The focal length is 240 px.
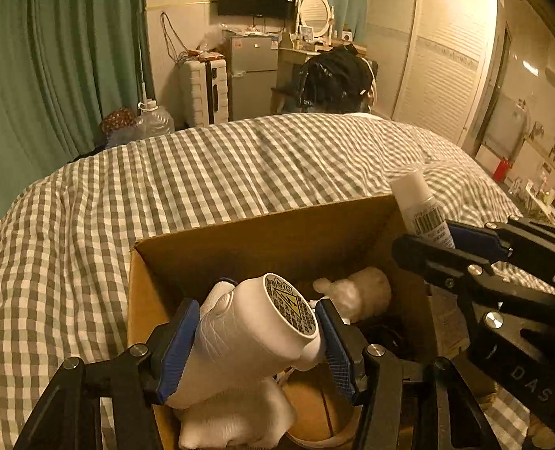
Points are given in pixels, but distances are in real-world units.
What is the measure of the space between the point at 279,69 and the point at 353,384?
2.229m

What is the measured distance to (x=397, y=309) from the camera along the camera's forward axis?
7.96 inches

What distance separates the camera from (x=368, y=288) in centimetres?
20.6

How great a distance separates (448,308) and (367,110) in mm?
1569

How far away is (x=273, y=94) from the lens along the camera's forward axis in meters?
1.486

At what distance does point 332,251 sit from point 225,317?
149mm

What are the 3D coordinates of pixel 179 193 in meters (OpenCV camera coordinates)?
(-0.122, -0.041, 0.286)

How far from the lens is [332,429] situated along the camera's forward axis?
152 millimetres

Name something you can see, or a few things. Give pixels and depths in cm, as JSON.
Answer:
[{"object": "white suitcase", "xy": [204, 89], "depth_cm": 145.0}, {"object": "pale plush toy", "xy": [360, 293], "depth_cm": 20.4}, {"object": "grey-and-white checked duvet", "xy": [147, 189], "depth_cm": 28.0}, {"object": "open cardboard box", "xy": [266, 231], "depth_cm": 16.8}, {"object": "white cloth", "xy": [234, 421], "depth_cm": 9.8}, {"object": "small fridge", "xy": [254, 74], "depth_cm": 159.9}]

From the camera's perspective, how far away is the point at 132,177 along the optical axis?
0.930 feet

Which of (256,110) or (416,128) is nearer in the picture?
(416,128)

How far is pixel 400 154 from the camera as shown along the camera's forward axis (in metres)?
0.465

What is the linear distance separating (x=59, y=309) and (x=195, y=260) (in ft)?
0.487

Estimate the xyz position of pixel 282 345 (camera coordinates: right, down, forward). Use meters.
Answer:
(0.002, 0.042, 0.079)

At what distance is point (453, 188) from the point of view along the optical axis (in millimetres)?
311

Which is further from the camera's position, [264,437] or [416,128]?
[416,128]

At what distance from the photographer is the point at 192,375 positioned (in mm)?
93

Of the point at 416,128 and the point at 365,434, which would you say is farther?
the point at 416,128
